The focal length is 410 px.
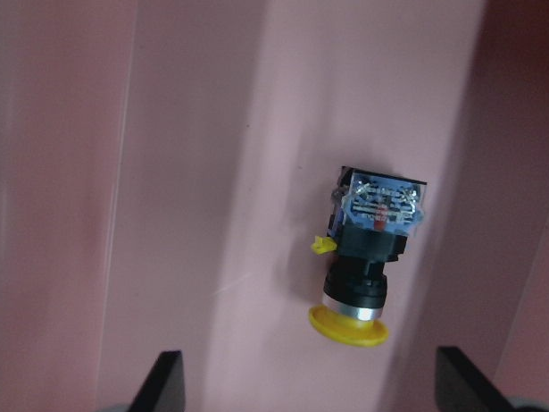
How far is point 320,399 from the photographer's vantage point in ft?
0.755

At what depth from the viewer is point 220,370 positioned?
8.87 inches

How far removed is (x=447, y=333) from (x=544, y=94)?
129mm

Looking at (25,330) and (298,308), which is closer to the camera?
(25,330)

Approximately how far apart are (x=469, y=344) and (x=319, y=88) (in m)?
0.158

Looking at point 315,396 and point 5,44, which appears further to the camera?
point 315,396

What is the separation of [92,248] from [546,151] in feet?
0.729

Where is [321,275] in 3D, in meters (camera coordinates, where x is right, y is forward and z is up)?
(0.025, 0.215, -0.036)

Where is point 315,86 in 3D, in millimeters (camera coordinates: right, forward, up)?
(19, 195, 56)

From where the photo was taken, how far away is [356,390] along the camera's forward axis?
22.9cm

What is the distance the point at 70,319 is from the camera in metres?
0.180

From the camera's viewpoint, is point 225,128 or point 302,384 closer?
point 225,128

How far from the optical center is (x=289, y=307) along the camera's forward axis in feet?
0.716

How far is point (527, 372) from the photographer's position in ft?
0.691

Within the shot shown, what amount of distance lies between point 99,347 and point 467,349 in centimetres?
19.8

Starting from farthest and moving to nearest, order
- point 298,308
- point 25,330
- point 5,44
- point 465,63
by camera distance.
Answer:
point 298,308
point 465,63
point 25,330
point 5,44

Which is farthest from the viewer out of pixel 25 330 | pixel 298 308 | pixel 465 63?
pixel 298 308

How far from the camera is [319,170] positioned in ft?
0.666

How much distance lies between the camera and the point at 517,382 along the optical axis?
0.215m

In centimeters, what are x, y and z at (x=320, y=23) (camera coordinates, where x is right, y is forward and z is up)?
(2.1, 18.9, 8.3)

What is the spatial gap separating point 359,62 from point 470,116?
0.196ft

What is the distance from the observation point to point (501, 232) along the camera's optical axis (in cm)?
21.0

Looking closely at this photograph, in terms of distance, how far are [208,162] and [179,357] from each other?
0.094 meters
